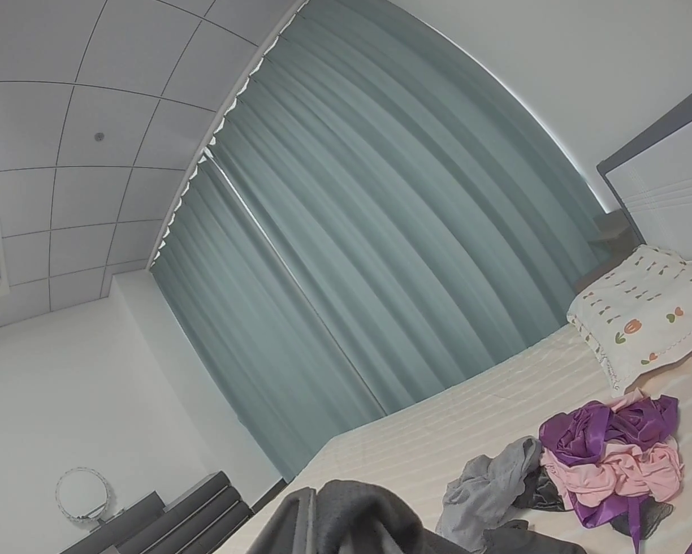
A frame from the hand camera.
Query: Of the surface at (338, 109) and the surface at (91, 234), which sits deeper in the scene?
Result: the surface at (91, 234)
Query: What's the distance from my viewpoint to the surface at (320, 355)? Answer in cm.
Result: approx. 205 centimetres
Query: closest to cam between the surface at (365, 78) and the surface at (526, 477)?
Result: the surface at (526, 477)
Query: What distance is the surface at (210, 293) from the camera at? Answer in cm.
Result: approx. 255 centimetres
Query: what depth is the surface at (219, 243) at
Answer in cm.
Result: approx. 239 centimetres
